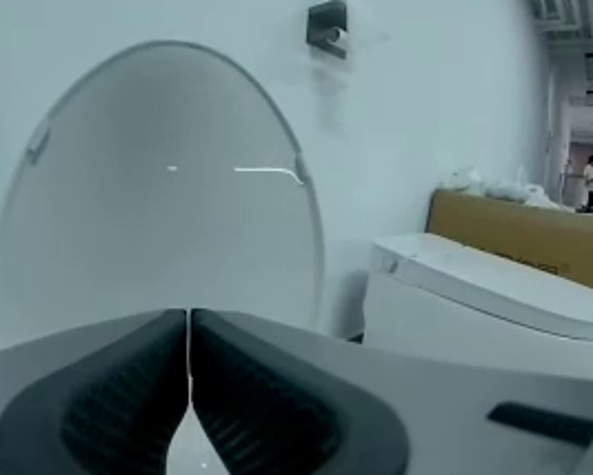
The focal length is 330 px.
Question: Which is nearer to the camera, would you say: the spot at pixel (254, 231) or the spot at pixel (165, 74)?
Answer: spot at pixel (165, 74)

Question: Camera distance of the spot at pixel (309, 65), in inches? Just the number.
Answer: 32.9

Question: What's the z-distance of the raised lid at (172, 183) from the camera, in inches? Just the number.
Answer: 12.6

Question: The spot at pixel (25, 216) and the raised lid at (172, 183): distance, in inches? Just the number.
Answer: 5.7

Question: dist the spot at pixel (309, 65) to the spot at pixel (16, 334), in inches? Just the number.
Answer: 34.2

